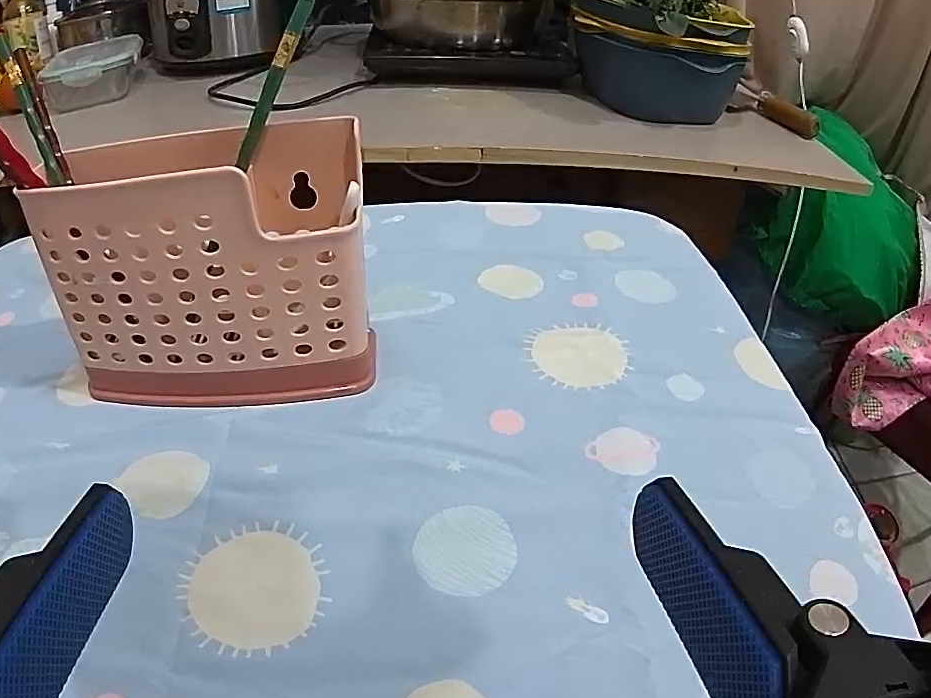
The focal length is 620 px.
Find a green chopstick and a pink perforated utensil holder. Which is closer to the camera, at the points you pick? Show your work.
Green chopstick: at (304, 4), depth ≈ 28.0 cm
Pink perforated utensil holder: at (181, 298), depth ≈ 31.8 cm
Depths: 28.0 < 31.8
Answer: green chopstick
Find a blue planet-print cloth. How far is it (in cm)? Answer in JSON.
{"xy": [381, 690], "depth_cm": 21.7}
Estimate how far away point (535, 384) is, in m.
0.357
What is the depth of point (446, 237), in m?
0.501
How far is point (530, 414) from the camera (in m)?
0.337
